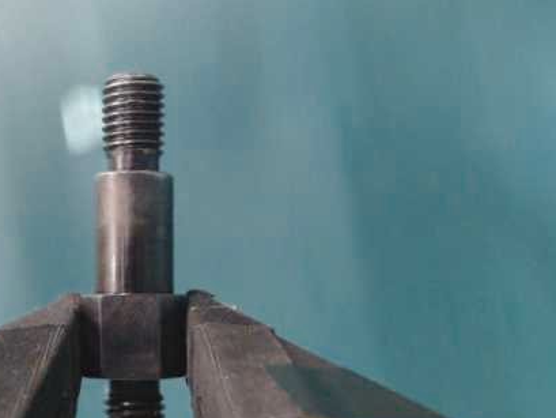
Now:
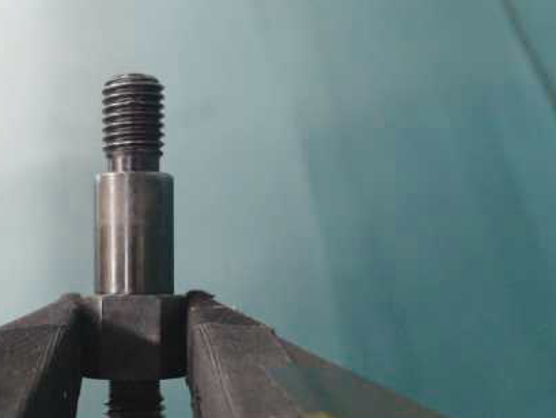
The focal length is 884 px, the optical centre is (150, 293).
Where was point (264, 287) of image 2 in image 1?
[232, 63]
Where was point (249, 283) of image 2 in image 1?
[214, 58]
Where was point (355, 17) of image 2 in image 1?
out of view
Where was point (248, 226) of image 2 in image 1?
out of view
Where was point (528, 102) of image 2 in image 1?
out of view
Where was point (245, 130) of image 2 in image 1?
out of view
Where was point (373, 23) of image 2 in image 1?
out of view
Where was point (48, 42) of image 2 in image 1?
out of view
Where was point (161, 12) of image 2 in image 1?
out of view
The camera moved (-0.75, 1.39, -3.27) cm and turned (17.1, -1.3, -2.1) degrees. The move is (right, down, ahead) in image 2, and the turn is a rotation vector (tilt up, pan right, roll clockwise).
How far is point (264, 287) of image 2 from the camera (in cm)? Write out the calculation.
In image 1: (232, 63)
Lens distortion: small
Corrected for the turn = (232, 63) rotated by (-17.1, 1.3, 2.1) degrees = (253, 335)
Parallax in y = 335 − 287 = 48 px
Pixels from centre = 335 − 293 = 42 px
Depth = (focal length × move down − pixels from centre × move ahead) / parallax = (884 × 1.39 − 42 × (-3.27)) / 48 = (1228.76 − (-137.34)) / 48 = 1366.1 / 48 = 28.5 cm
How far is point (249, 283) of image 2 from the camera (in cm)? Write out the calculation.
In image 1: (214, 58)
Lens distortion: small
Corrected for the turn = (214, 58) rotated by (-17.1, 1.3, 2.1) degrees = (235, 330)
Parallax in y = 330 − 283 = 47 px
Pixels from centre = 330 − 293 = 37 px
Depth = (focal length × move down − pixels from centre × move ahead) / parallax = (884 × 1.39 − 37 × (-3.27)) / 47 = (1228.76 − (-120.99)) / 47 = 1349.75 / 47 = 28.7 cm
